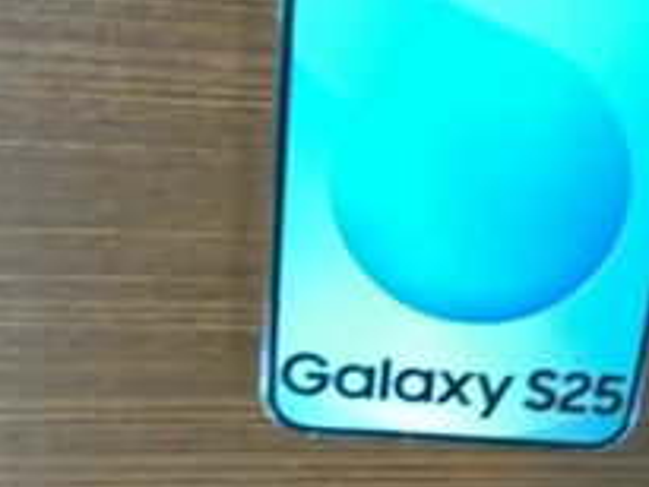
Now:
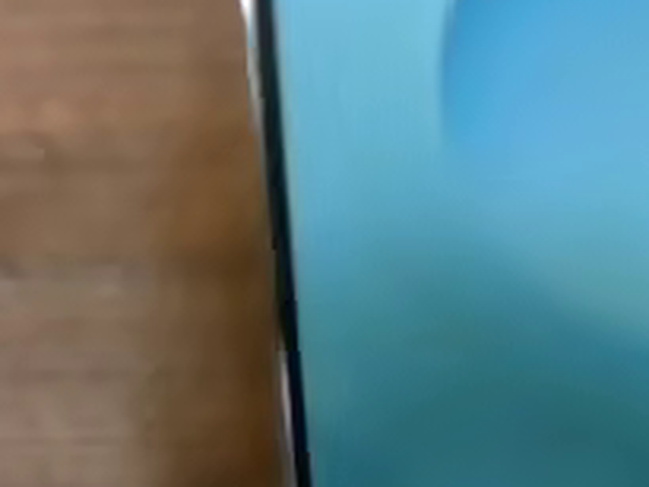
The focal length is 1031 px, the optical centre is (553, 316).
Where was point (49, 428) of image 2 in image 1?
[109, 78]
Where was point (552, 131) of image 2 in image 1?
out of view
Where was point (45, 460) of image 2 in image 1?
[103, 101]
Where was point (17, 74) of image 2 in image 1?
out of view
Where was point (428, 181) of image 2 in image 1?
out of view
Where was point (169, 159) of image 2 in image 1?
out of view
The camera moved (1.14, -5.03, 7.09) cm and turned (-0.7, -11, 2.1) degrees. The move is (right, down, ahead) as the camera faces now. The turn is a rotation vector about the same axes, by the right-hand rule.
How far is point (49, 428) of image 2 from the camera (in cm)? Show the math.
Match in image 1: (109, 78)
Lens distortion: small
Without the rotation = (109, 78) rotated by (0.7, 11, -2.1) degrees = (319, 92)
Shift in y = 92 − 428 = -336 px
Pixels from centre = 92 − 316 = -224 px
Depth = (focal length × move down − pixels from centre × move ahead) ÷ shift = (1031 × (-5.03) − (-224) × 7.09) ÷ (-336) = (-5185.93 − (-1588.16)) ÷ (-336) = -3597.77 ÷ (-336) = 10.7 cm
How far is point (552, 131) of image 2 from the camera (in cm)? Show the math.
Match in image 1: out of view, so can't triangulate
Depth ≈ 8.3 cm
